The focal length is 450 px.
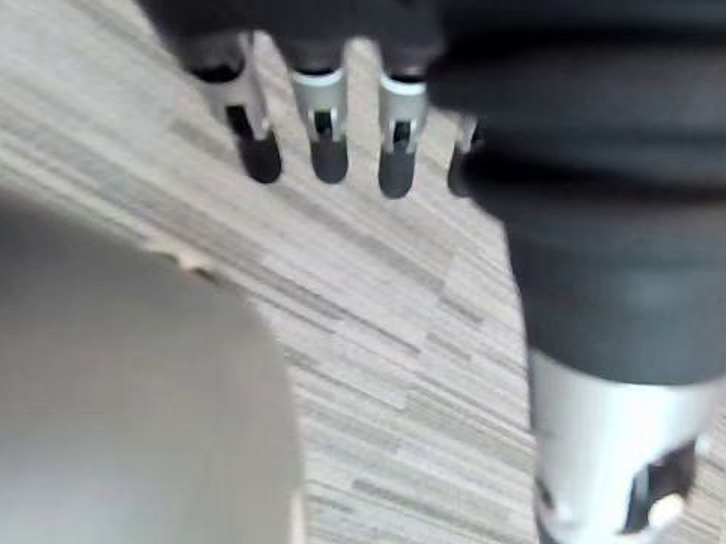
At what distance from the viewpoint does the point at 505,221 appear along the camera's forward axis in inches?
2.04

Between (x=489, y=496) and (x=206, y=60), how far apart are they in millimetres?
656

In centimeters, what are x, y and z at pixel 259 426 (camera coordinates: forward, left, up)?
(15.0, 3.4, -5.0)

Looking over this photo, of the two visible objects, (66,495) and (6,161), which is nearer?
(66,495)

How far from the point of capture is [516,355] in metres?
0.692

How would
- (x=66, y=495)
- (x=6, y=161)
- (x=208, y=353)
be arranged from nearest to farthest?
(x=66, y=495)
(x=208, y=353)
(x=6, y=161)

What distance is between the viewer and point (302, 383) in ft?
1.757

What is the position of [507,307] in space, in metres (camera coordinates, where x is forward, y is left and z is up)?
(0.703, -0.229, -0.056)

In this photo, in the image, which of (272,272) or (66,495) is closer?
(66,495)

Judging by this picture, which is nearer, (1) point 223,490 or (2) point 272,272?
(1) point 223,490

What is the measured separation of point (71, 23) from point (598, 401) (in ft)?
2.081

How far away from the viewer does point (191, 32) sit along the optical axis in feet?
0.232

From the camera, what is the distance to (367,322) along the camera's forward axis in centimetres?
59.0

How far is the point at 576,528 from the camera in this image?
64 millimetres

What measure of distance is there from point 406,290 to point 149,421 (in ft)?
1.714

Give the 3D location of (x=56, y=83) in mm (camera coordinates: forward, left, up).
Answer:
(494, 312, 192)

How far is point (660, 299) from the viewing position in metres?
0.044

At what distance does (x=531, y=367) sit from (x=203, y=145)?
54.7cm

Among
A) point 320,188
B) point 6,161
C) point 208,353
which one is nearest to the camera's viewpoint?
point 208,353

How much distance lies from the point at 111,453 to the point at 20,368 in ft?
0.089

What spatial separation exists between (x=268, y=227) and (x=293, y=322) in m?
0.118

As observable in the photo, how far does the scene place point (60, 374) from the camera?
0.358 ft

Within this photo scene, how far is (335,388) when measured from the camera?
0.552m
